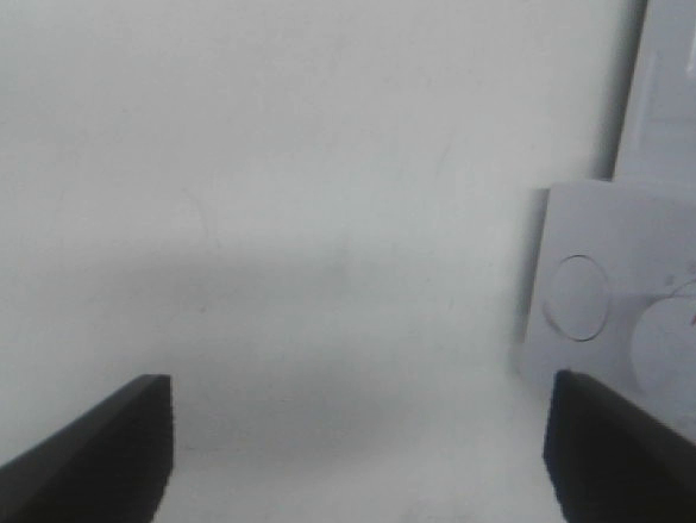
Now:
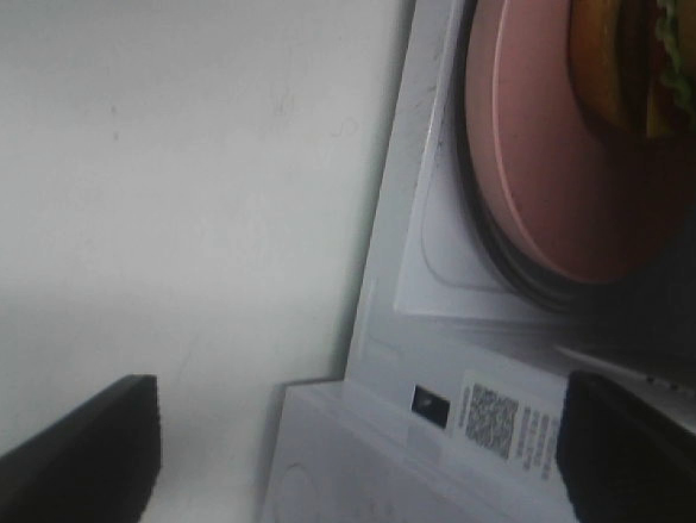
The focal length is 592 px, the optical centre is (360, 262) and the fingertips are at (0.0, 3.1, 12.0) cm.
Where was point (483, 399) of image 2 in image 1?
out of view
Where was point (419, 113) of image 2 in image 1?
out of view
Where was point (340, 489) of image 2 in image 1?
[641, 263]
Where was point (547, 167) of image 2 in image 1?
out of view
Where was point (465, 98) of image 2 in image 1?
out of view
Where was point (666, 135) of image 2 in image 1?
out of view
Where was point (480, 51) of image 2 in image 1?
out of view
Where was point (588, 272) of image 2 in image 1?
out of view
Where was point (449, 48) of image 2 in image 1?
out of view
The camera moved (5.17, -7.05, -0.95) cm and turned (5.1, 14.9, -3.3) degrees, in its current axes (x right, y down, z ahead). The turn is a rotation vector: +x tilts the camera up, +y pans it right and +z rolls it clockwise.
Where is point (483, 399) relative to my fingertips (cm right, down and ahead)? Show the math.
In image 1: out of view, so can't triangulate
Estimated depth ≈ 20.1 cm
Right of the camera = (x - centre x) × depth / focal length = (483 - 360) × 20.1 / 592 = 4.2 cm
Down from the camera = (y - centre y) × depth / focal length = (399 - 262) × 20.1 / 592 = 4.7 cm
From the fingertips = (right, down, depth) - fingertips = (4.2, 4.7, 20.1) - (0.0, 3.1, 12.0) = (4.2, 1.6, 8.1) cm
If I closed now, would that point be between the fingertips? no
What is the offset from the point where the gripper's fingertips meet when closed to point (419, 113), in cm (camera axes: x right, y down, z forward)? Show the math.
In image 1: out of view, so can't triangulate
Estimated depth ≈ 27.8 cm
Right of the camera = (x - centre x) × depth / focal length = (419 - 360) × 27.8 / 592 = 2.8 cm
Down from the camera = (y - centre y) × depth / focal length = (113 - 262) × 27.8 / 592 = -7.0 cm
From the fingertips = (right, down, depth) - fingertips = (2.8, -7.0, 27.8) - (0.0, 3.1, 12.0) = (2.8, -10.1, 15.8) cm
If I closed now, would that point be between the fingertips? no
